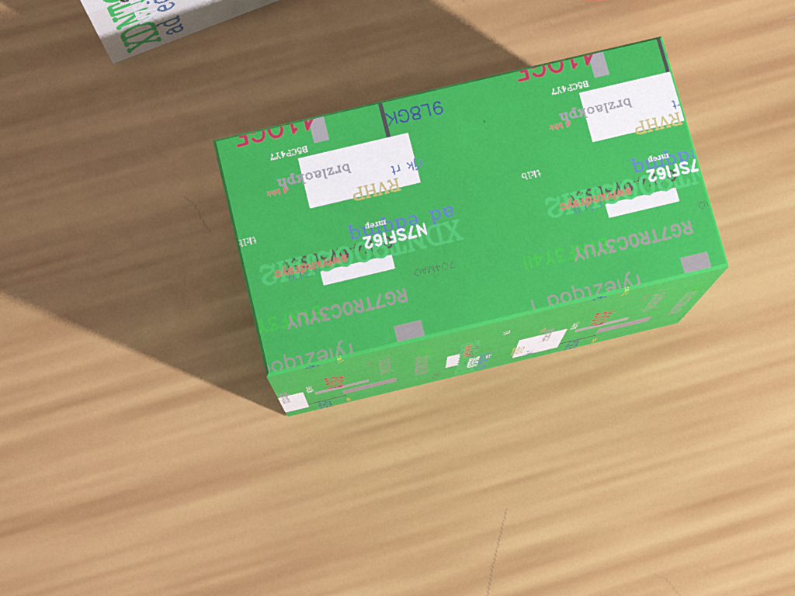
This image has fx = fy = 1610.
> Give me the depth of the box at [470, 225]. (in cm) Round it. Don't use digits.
forty-one centimetres
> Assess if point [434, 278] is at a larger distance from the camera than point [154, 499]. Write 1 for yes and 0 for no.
0
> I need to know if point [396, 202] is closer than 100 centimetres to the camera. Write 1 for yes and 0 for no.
1
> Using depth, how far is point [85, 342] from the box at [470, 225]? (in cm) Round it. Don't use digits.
fourteen centimetres
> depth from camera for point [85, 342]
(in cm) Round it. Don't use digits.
forty-eight centimetres
